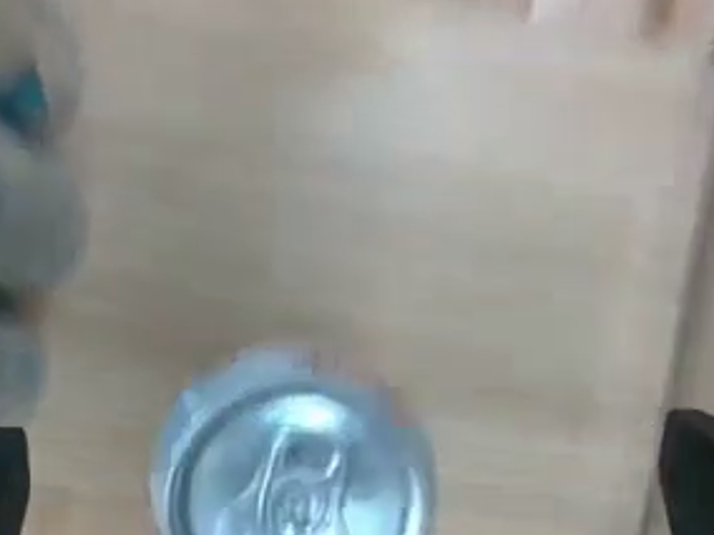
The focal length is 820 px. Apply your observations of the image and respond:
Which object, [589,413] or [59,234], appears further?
[589,413]

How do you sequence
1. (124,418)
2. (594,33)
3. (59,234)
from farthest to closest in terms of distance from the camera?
1. (594,33)
2. (124,418)
3. (59,234)

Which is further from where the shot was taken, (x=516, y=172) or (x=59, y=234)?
(x=516, y=172)

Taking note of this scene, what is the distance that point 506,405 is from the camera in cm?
29.7

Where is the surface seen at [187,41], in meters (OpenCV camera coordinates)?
(-0.061, -0.080, 0.288)

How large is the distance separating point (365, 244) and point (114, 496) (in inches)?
4.98

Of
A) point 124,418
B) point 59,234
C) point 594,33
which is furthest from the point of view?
point 594,33

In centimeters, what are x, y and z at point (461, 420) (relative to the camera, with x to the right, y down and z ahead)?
(3.6, 5.5, 29.5)

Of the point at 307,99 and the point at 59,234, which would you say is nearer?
the point at 59,234

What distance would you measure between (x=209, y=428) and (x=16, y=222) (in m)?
0.080

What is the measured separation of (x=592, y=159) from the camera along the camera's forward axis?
305mm

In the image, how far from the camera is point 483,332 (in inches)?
11.70

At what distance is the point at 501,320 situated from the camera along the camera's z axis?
29.8 cm

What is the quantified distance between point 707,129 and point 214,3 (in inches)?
7.08

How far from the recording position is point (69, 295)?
27.8cm

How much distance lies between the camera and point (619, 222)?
30.5 centimetres

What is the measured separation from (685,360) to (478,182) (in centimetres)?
12.5

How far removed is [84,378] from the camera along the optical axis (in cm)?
27.7

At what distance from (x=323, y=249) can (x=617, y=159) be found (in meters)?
0.109

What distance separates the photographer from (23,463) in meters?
0.100

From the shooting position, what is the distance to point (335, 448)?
16.9cm

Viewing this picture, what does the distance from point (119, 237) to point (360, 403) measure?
5.67 inches

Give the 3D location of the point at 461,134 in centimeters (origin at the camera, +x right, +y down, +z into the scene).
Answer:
(3.5, -4.7, 30.0)
